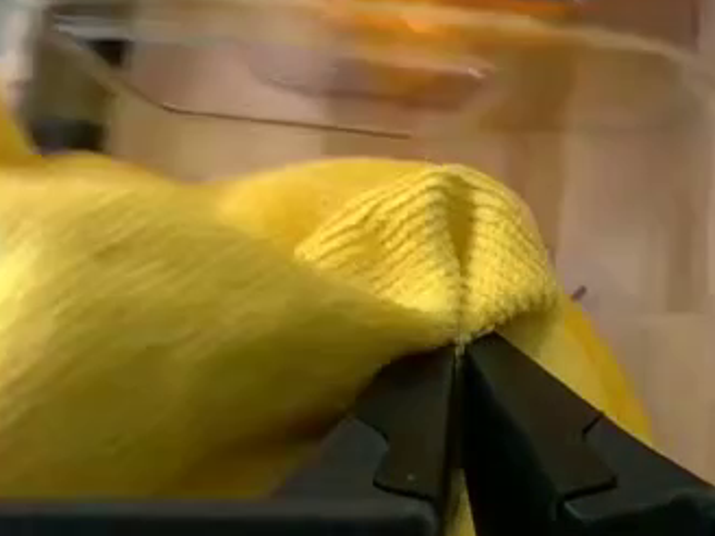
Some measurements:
### Which one's further back, the spot at pixel column 644, row 90 or the yellow towel @ column 129, row 321? Tell me briefly.
The spot at pixel column 644, row 90, I'd say.

### Which one's further back, the spot at pixel column 155, row 22 or the spot at pixel column 44, row 229? Tell me briefly.
The spot at pixel column 155, row 22, I'd say.

### Which one's further back, the spot at pixel column 256, row 404 or the spot at pixel column 604, row 521? Tell me briefly.
The spot at pixel column 256, row 404, I'd say.

### distance camera the spot at pixel column 661, row 166
(Unit: cm) Tell me briefly.
20.3cm or so.

### Quick check: how far is the yellow towel @ column 129, row 321 from the spot at pixel column 155, row 22 (cm)? Tell me briefly.
Roughly 17.8cm.

### distance camera the spot at pixel column 491, row 155
(Unit: cm) Tell me briefly.
Close to 20.9cm.

